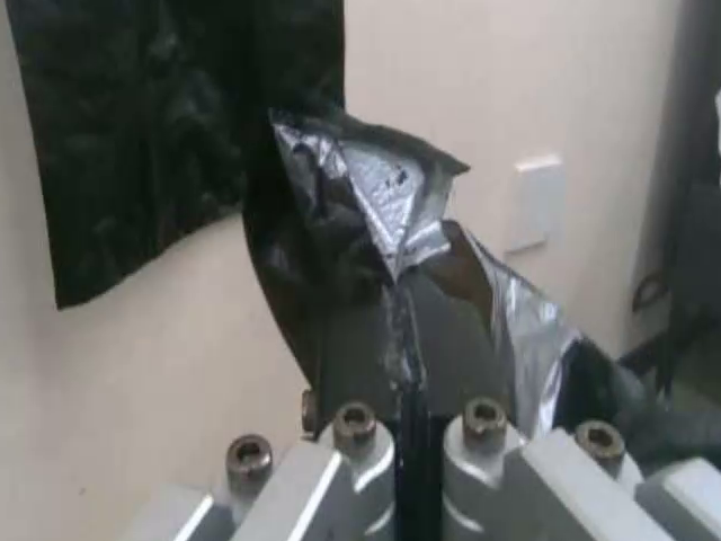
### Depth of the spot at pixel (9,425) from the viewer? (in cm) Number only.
42.5

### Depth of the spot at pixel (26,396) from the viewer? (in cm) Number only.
42.6

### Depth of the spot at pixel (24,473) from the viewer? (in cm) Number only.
44.3

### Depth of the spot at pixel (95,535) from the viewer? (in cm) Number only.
50.0

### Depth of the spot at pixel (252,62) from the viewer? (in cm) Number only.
44.5

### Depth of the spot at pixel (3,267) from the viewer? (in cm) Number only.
38.7

